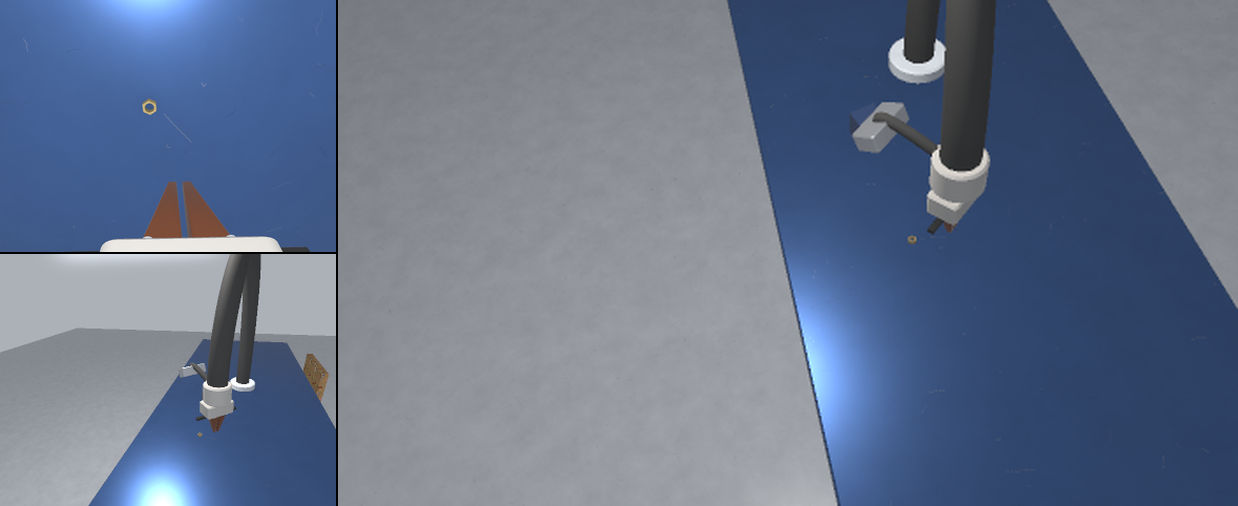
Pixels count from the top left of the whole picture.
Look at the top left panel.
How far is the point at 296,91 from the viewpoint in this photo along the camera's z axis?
0.16m

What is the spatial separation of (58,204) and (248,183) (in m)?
0.17

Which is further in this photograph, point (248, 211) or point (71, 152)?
point (248, 211)

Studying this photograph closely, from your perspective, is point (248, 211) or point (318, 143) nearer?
point (318, 143)

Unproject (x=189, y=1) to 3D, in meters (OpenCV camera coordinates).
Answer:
(0.013, -0.076, 0.135)

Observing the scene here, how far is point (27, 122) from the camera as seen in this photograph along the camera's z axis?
0.17m

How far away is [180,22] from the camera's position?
13.9cm

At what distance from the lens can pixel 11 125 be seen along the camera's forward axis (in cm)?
16.7

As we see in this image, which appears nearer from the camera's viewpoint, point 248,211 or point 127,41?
point 127,41

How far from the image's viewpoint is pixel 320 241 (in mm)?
233

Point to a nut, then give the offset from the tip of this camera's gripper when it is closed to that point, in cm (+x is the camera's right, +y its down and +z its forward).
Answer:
[148, 111], offset (-2.2, -5.0, 1.5)

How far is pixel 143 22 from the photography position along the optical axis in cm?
13.9

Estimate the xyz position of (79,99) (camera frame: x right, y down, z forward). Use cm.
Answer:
(-6.4, -1.9, 15.9)

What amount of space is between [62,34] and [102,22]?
27 millimetres

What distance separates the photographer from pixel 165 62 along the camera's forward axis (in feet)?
0.49

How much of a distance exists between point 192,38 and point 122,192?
0.14 meters

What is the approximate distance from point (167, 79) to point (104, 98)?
48mm

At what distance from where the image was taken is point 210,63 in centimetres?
15.1
